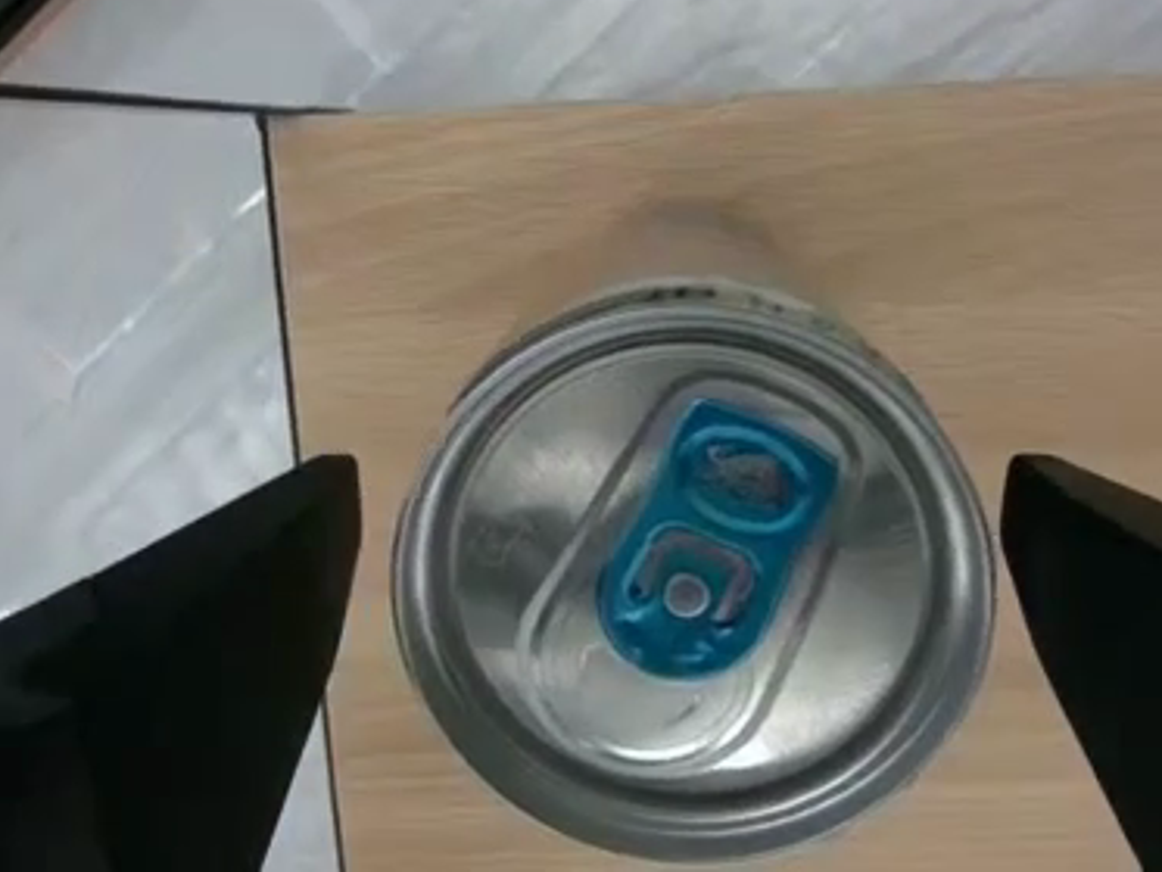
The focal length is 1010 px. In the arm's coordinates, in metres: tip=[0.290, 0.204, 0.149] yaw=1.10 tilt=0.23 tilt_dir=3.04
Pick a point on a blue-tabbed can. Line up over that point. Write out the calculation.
Blue-tabbed can: at (686, 565)
Where the gripper would land: (672, 497)
Gap right in the image ≈ 0.002 m
Gap up in the image ≈ 0.001 m
Image right, in the arm's axes = (cos(yaw), sin(yaw)) = (cos(1.10), sin(1.10)) = (0.454, 0.891)
Image up, in the arm's axes = (-sin(yaw), cos(yaw)) = (-0.891, 0.454)
Move = gap right × image right + gap up × image up = 0.002 × (0.454, 0.891) + 0.001 × (-0.891, 0.454) = (0.000, 0.002) m
Goal = tip + move = (0.290, 0.204) + (0.000, 0.002) = (0.290, 0.206) m
Distance to move = √(0.000² + 0.002²) = 0.002 m
Lined up to begin with (within 0.02 m)? 0.002 < 0.02, so yes
